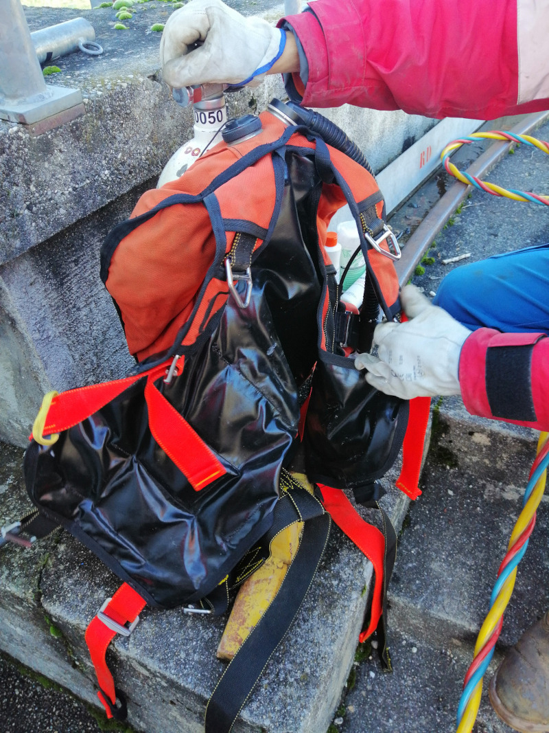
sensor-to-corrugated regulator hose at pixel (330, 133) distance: 0.856m
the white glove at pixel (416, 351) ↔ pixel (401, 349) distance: 0.018m
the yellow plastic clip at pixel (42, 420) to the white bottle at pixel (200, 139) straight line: 0.386m
